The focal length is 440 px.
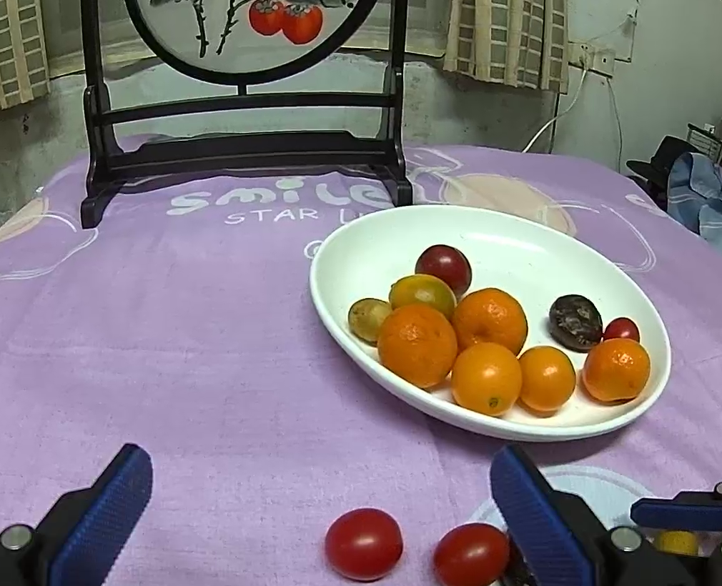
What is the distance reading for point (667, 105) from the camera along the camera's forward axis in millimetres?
1129

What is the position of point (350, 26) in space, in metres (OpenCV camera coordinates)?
(-0.004, -0.263, 0.376)

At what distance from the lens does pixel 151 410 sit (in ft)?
0.686

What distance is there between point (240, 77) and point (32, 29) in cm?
78.3

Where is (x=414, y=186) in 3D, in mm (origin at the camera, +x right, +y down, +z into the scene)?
(64, -125, 506)

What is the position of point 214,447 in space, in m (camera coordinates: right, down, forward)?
(-0.071, 0.075, 0.197)

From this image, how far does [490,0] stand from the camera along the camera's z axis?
75.3cm

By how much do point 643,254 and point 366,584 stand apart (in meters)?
0.436

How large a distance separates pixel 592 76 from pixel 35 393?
4.715 feet

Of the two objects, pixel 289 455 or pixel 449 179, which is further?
pixel 449 179

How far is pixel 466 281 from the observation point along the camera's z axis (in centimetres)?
29.5

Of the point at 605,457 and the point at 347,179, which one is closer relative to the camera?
the point at 605,457

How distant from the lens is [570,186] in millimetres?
537

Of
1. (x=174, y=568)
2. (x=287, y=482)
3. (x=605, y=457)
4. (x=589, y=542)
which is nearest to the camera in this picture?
(x=589, y=542)

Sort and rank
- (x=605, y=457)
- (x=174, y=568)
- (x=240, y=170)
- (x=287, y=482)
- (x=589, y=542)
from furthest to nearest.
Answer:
(x=240, y=170)
(x=605, y=457)
(x=287, y=482)
(x=174, y=568)
(x=589, y=542)

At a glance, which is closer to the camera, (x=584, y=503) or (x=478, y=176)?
(x=584, y=503)

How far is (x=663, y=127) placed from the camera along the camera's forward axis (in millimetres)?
1171

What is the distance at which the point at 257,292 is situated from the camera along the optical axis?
306mm

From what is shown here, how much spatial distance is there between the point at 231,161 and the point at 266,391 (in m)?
0.327

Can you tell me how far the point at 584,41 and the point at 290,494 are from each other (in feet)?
4.470

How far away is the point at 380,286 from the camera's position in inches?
12.45

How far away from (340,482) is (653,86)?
1.544m

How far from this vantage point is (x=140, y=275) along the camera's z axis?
1.020 ft
